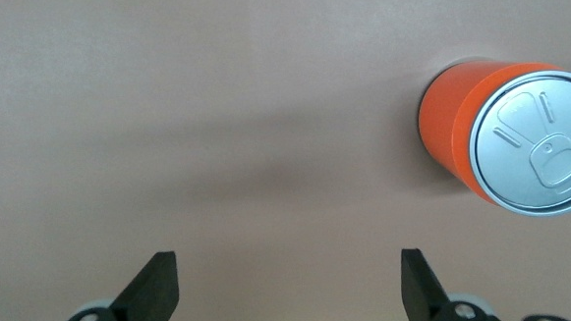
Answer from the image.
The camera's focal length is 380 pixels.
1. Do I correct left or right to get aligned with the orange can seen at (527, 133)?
Right.
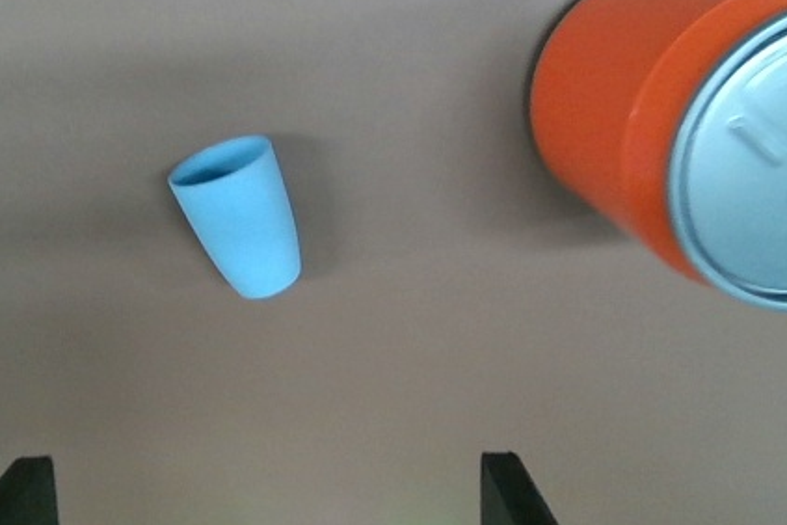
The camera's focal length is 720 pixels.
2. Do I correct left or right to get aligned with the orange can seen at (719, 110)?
Right.
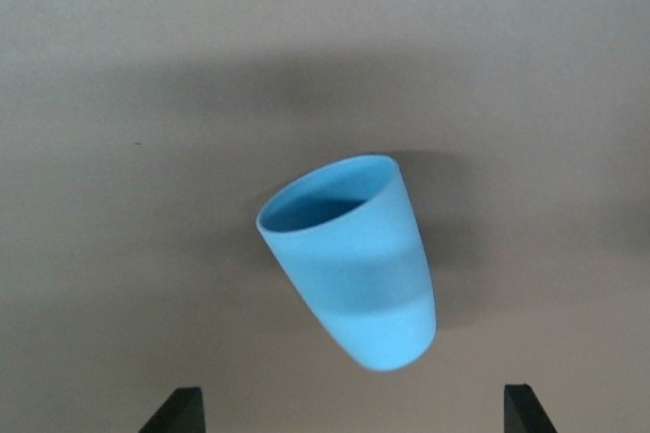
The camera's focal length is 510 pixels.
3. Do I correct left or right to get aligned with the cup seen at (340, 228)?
Left.
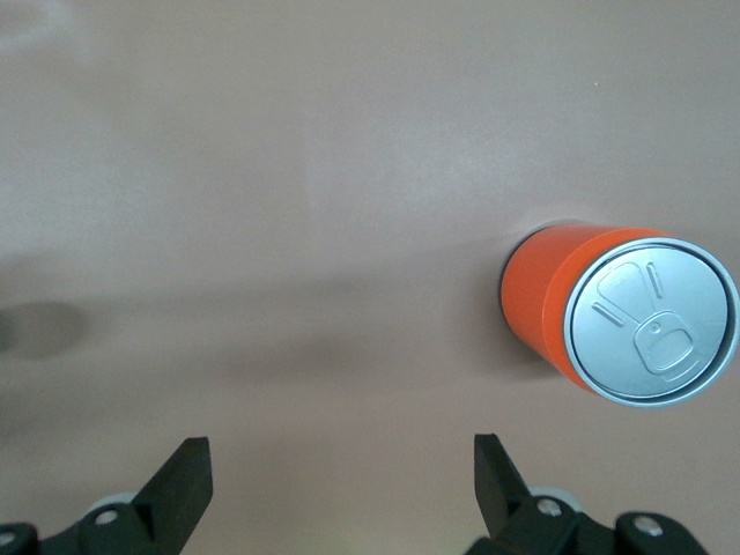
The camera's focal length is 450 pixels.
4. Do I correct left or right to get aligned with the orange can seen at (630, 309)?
Right.
